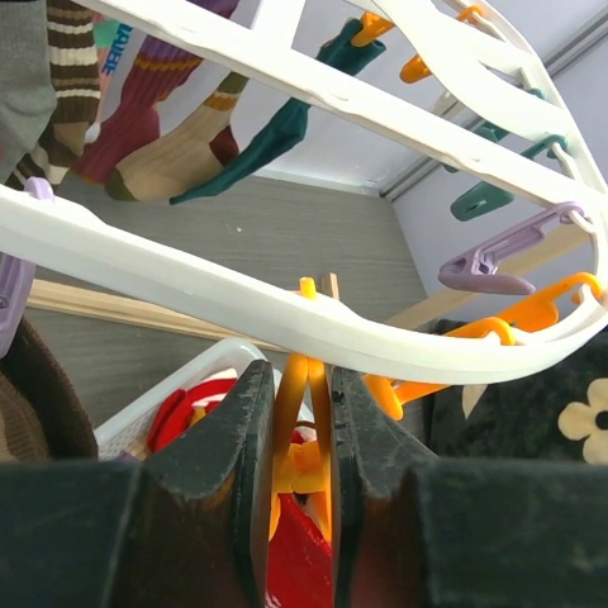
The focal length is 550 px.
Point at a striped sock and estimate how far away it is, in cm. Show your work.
Location: (177, 161)
Opposite edges: (173, 131), (211, 178)
Apparent size = √((211 - 173)² + (178 - 131)²) = 60 px
Actual size ≈ 6.0 cm
Distance = focal length · actual size / apparent size = 550 · 6.0 / 60 = 55.0 cm
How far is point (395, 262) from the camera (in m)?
1.029
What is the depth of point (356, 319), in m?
0.128
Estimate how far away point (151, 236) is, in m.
0.707
